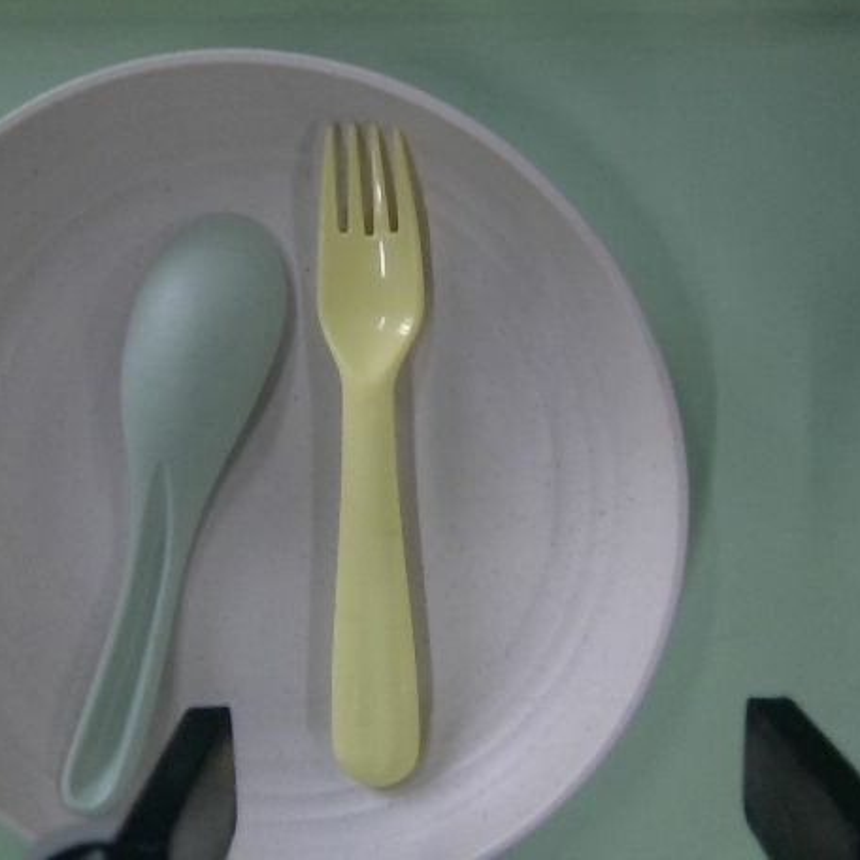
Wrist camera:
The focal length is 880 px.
left/right shift for the grey-green spoon: Left 70mm
the plate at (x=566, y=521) lateral side relative to the gripper: Right
in-hand camera vertical offset from the tool axis to the grey-green spoon: Up 39mm
forward end effector travel left to the fork: 55mm
the plate ahead of fingertips along the gripper's pointing direction: 61mm
the fork sideways distance from gripper: Left 23mm
axial distance tip to the grey-green spoon: 56mm
